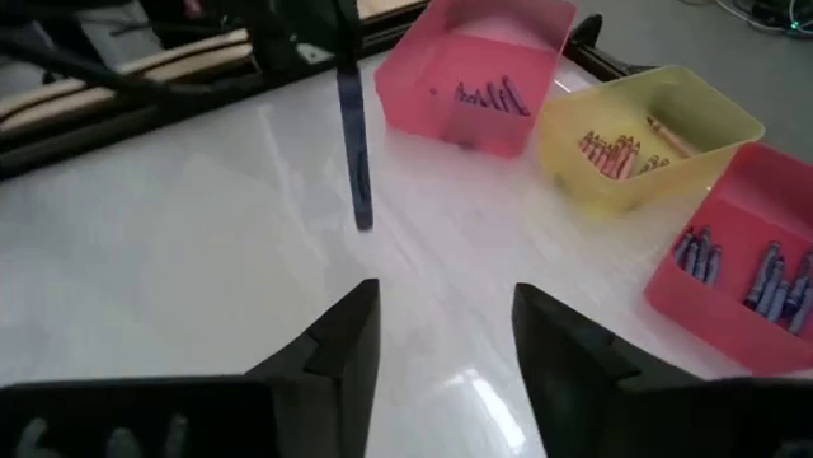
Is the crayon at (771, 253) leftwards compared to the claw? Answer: no
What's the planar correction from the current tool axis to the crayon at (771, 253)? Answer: 32.3 cm right, then 9.7 cm down.
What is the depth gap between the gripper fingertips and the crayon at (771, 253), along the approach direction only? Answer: Approximately 25.1 cm.
